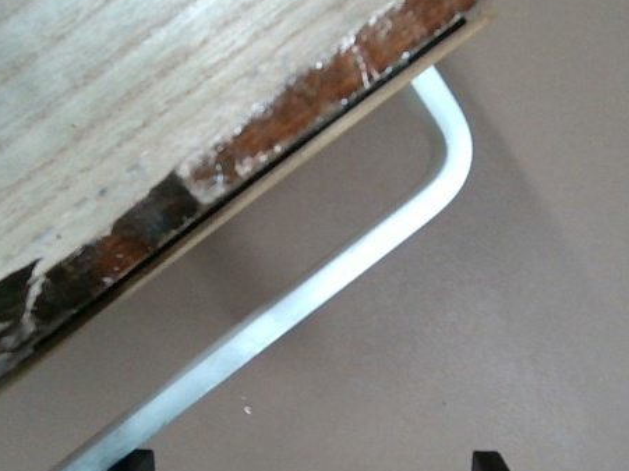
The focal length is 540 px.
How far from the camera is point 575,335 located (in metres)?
0.29

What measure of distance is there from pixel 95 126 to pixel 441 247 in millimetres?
196

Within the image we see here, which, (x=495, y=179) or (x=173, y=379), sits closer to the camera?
(x=173, y=379)

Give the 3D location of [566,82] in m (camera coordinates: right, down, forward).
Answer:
(0.136, -0.082, 0.289)

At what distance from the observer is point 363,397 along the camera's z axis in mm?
285

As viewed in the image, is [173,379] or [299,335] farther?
[299,335]

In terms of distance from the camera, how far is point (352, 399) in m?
0.28

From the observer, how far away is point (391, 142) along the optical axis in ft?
0.93

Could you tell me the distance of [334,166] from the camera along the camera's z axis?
0.927 ft

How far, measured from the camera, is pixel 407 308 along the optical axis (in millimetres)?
287

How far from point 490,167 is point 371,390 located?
13.6 centimetres

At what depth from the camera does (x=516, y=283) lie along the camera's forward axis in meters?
0.29

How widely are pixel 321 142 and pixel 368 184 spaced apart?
14.8 centimetres

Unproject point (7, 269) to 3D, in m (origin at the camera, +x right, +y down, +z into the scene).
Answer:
(-0.075, 0.009, 0.136)

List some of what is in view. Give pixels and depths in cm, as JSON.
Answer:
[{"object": "handle", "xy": [314, 290], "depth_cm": 14.3}]

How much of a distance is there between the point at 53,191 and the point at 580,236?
0.863 feet

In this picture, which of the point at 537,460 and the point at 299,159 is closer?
the point at 299,159

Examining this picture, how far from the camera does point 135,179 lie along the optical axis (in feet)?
0.45
